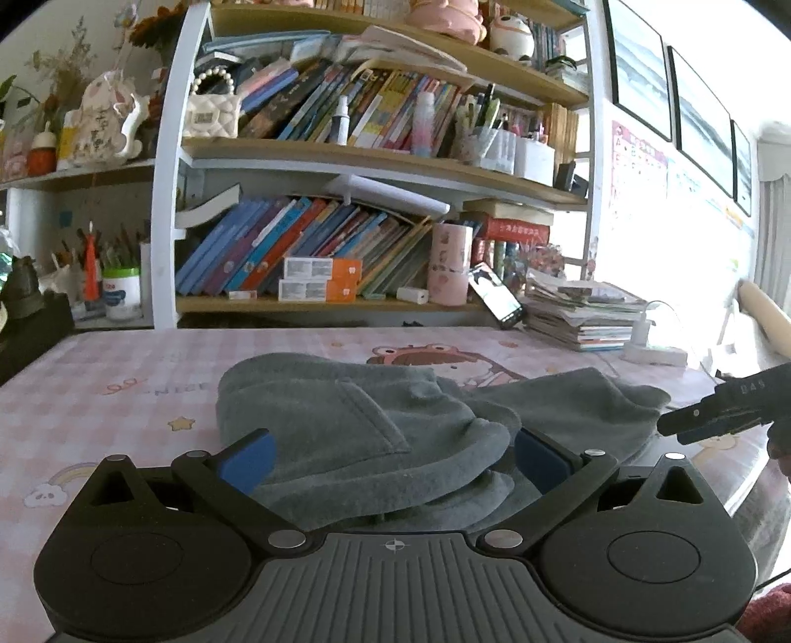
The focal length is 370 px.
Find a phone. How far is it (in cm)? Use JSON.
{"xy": [501, 302], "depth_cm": 76.0}
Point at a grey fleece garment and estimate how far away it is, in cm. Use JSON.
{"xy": [385, 447], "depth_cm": 19.5}
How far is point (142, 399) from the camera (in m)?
0.308
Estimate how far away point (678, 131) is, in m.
1.212
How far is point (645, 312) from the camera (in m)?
0.604
